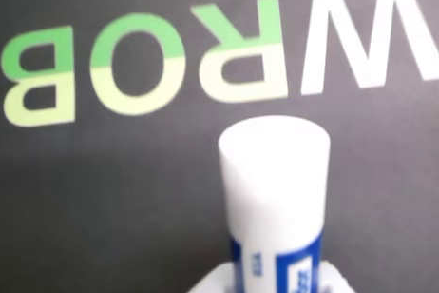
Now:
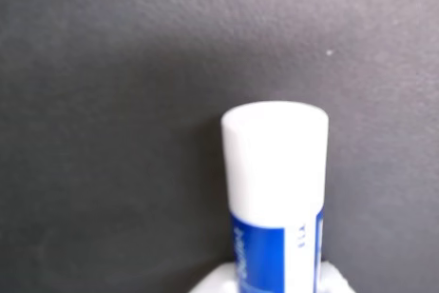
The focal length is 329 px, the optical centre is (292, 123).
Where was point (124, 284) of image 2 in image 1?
out of view
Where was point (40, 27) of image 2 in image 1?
[174, 214]
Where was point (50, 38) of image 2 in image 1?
[177, 220]
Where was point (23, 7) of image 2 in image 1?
[168, 203]
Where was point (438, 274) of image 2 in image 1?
out of view
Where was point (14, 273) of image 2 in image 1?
out of view
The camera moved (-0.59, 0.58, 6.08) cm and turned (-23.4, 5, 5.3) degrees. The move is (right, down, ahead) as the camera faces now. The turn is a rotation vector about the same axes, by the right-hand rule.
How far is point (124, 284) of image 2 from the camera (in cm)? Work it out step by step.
Same point in image 1: out of view, so can't triangulate
Depth by eye ≈ 8.7 cm
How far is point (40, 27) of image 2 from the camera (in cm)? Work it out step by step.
Same point in image 1: (174, 214)
Lens distortion: small
Corrected for the turn = (174, 214) rotated by (23.4, -5, -5.3) degrees = (148, 90)
Parallax in x = 148 - 40 = 108 px
Pixels from centre = 148 - 292 = -144 px
Depth = (focal length × move right - pixels from centre × move ahead) / parallax = (329 × (-0.59) - (-144) × 6.08) / 108 = (-194.11 - (-875.52)) / 108 = 681.41 / 108 = 6.3 cm
